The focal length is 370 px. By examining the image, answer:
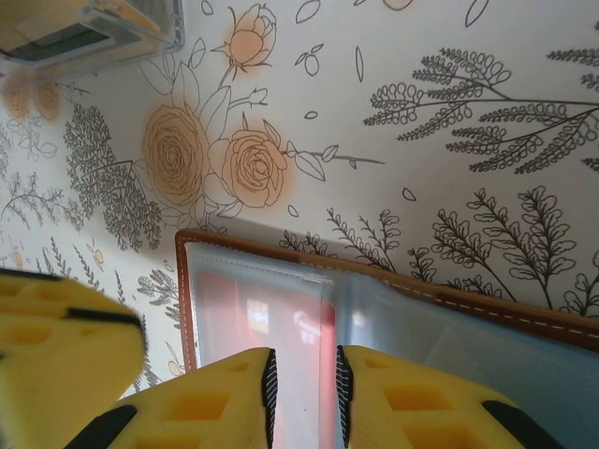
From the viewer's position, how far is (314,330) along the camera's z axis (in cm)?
10.8

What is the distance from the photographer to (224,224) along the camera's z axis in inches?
5.33

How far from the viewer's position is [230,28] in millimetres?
114

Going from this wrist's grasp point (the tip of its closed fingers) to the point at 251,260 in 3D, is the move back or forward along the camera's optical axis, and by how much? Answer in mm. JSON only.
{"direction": "forward", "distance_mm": 28}

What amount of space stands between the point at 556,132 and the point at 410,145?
0.030m

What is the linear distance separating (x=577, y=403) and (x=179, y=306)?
0.143 m

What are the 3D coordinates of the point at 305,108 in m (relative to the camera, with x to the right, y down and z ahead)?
(0.001, -0.034, 0.106)

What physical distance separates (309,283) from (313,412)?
0.144 ft

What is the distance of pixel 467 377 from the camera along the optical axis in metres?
0.083

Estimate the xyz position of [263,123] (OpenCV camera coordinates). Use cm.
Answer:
(-1.2, -3.2, 11.5)

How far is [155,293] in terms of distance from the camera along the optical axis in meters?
0.172

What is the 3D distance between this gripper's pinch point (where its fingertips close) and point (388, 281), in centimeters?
3.1

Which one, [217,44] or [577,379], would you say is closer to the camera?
[577,379]

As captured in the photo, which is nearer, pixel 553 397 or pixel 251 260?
pixel 553 397

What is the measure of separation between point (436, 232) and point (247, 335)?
7.2 centimetres

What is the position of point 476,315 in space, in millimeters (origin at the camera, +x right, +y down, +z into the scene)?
(42, 22, 87)

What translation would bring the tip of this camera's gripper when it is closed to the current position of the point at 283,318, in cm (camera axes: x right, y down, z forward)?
(-0.7, -0.6, 2.0)

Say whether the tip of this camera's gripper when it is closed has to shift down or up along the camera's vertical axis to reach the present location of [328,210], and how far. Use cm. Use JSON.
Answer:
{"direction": "up", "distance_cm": 4.0}

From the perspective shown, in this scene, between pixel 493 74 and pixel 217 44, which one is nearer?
pixel 493 74

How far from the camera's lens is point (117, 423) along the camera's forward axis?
5.8 cm

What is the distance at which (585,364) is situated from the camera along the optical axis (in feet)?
0.246

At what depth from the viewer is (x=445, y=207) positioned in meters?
0.090

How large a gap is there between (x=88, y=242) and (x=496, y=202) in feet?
0.659

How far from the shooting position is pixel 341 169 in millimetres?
104

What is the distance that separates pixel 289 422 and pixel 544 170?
10.7cm

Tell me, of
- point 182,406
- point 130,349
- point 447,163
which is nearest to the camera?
point 182,406

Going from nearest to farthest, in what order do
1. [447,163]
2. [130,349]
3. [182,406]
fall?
1. [182,406]
2. [447,163]
3. [130,349]
